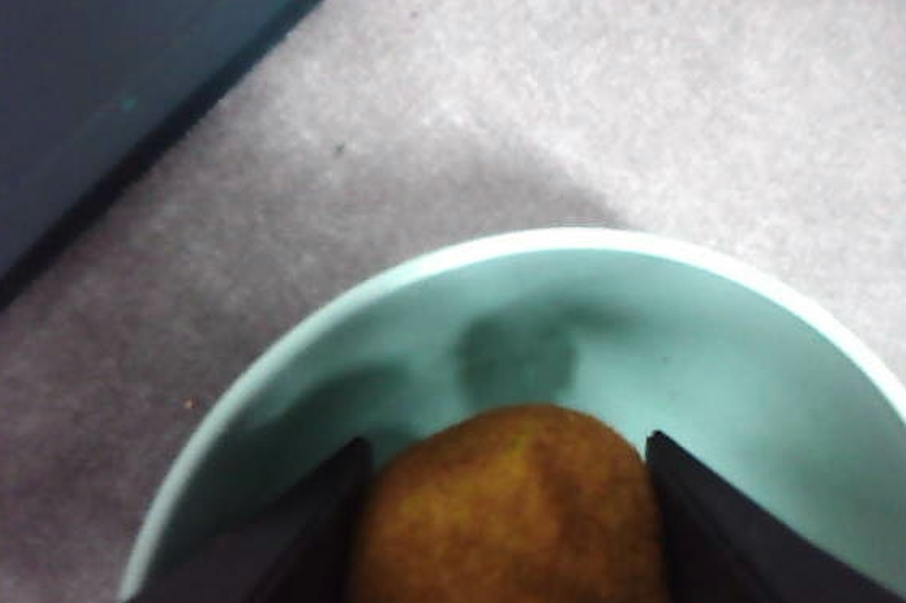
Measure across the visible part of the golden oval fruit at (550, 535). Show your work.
Physical span ≈ 4.2 cm
Edges: (358, 535), (658, 535)
Span in pixels = 658 - 358 = 300 px
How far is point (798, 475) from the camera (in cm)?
13.0
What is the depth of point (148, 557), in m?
0.089
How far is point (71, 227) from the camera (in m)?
0.145
